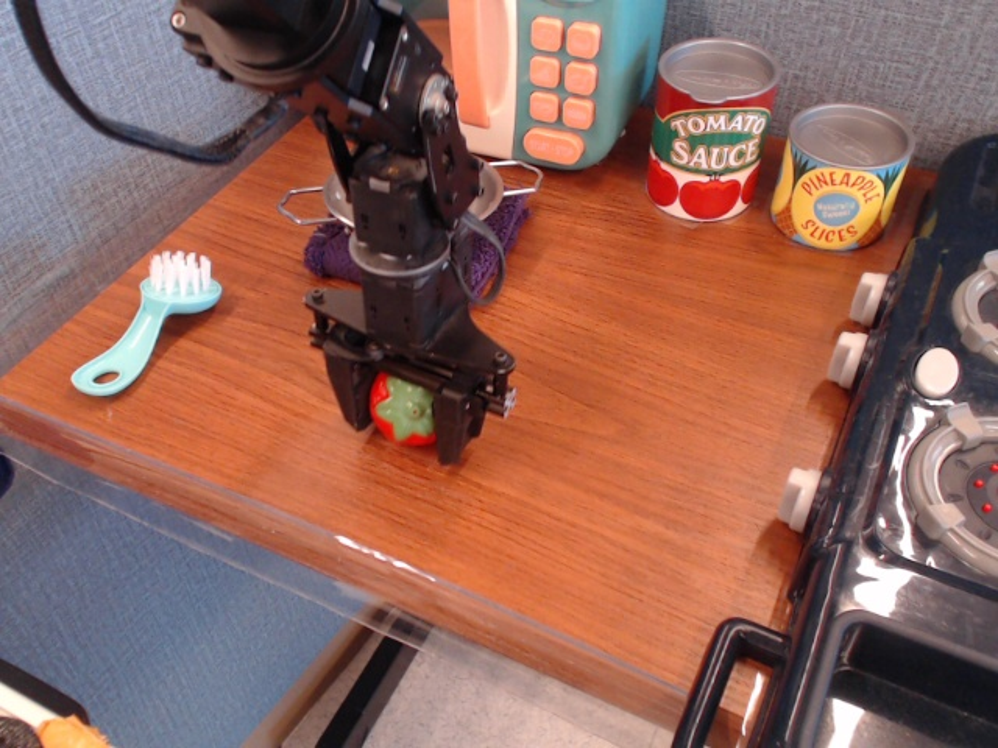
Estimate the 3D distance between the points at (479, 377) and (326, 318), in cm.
8.0
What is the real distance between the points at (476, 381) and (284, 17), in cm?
19.1
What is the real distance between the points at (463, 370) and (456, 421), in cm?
2.3
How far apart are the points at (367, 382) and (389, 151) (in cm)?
12.4
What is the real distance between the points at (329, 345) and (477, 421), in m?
0.077
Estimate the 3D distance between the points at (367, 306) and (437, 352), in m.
0.035
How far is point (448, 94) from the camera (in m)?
0.329
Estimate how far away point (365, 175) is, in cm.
34.8
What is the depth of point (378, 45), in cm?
29.0
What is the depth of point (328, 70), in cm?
27.0
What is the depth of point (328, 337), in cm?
42.3
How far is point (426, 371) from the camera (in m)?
0.413
